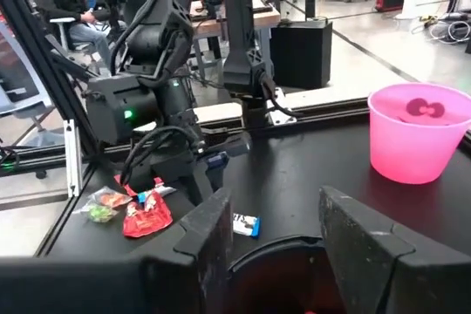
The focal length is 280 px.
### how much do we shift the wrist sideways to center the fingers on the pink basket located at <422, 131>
right by 0.224 meters

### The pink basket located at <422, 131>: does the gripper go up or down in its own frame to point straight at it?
down

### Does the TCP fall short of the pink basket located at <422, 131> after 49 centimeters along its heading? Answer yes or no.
no

